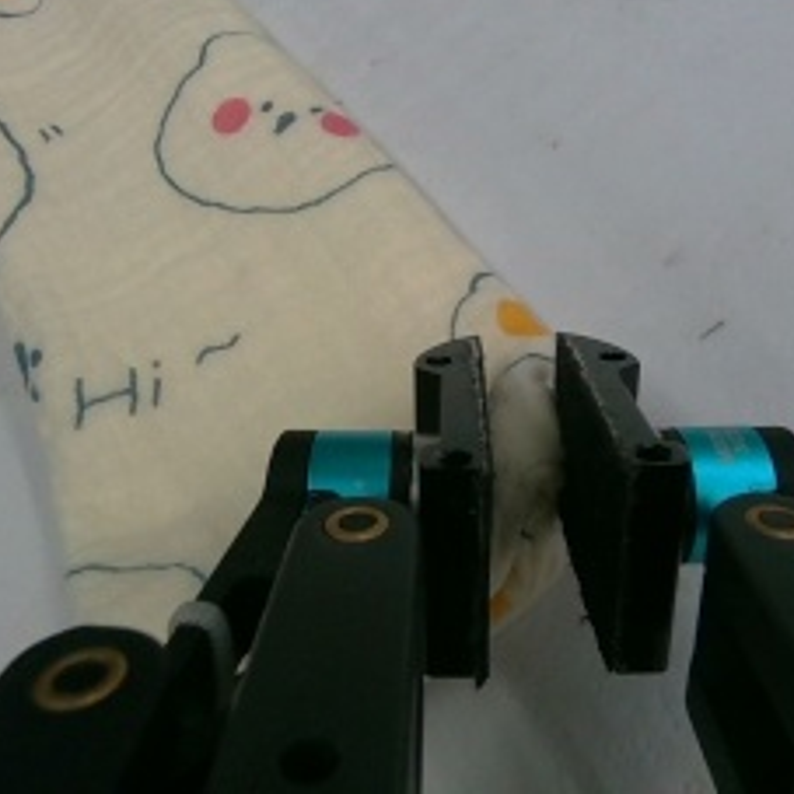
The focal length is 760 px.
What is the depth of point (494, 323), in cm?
10.9
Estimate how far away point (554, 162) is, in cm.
14.1
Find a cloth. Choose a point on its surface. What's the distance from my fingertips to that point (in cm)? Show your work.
Where the fingertips would meet: pixel (500, 418), depth ≈ 11.2 cm
Cloth: pixel (232, 274), depth ≈ 13.8 cm
Forward = object depth - fingertip depth = 13.8 - 11.2 = 2.6 cm
Right of the fingertips ≈ -4.6 cm
Down from the fingertips ≈ -2.4 cm
Straight-line distance = √(forward² + right² + down²) = √(2.6² + (-4.6)² + (-2.4)²) = 5.8 cm
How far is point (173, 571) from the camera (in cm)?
10.5
